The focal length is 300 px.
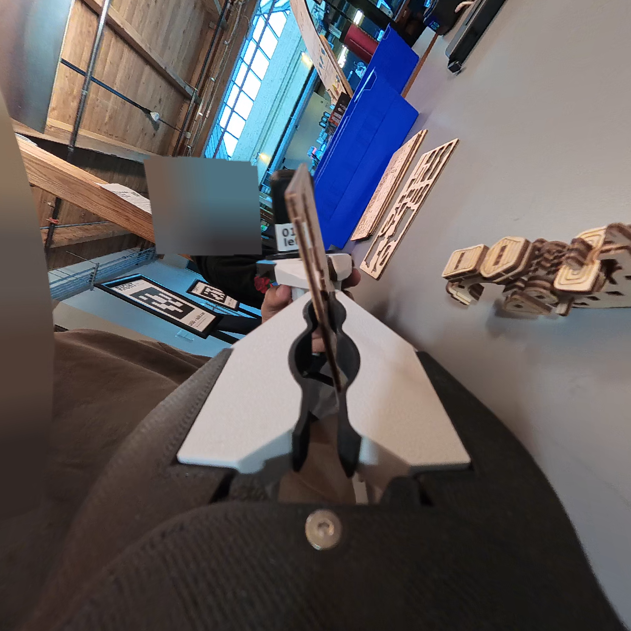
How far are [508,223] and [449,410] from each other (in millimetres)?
162

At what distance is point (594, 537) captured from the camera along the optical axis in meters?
0.087

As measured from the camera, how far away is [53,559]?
0.182m

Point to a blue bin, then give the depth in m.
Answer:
[359,152], 0.533 m

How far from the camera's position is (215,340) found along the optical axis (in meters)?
4.039

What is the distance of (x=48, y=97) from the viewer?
1.952m

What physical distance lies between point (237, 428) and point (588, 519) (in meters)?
0.110

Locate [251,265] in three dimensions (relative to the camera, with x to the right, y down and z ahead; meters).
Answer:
(-0.186, -0.146, 0.909)

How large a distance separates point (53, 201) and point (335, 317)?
4.600 m

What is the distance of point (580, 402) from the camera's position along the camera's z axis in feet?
0.347

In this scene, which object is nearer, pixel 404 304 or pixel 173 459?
pixel 173 459

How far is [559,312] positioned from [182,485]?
0.139 m

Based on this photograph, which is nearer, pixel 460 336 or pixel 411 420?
pixel 411 420

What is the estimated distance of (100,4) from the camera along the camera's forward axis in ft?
9.360

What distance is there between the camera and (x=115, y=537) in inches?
2.09

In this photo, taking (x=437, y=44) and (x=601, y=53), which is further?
(x=437, y=44)

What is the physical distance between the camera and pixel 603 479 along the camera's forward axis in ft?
0.298

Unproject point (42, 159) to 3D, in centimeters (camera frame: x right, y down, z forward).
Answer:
(-148.9, -85.2, 173.9)
